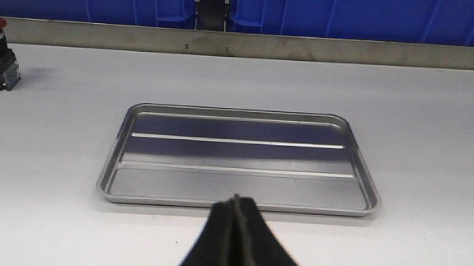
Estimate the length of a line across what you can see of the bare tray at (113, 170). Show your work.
Real size: about 24.0 cm
Edge pixels: (110, 152), (366, 167)
Size in pixels = sqrt((366 - 110)^2 + (167 - 152)^2) = 256 px
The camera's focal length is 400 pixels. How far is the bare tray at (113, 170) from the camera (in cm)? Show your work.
Depth = focal length * real size / size in pixels = 400 * 24.0 / 256 = 37.5 cm
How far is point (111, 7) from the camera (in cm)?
55.6
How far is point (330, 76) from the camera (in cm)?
55.4
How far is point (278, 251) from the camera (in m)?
0.084
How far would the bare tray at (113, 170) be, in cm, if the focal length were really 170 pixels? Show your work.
Depth = focal length * real size / size in pixels = 170 * 24.0 / 256 = 15.9 cm
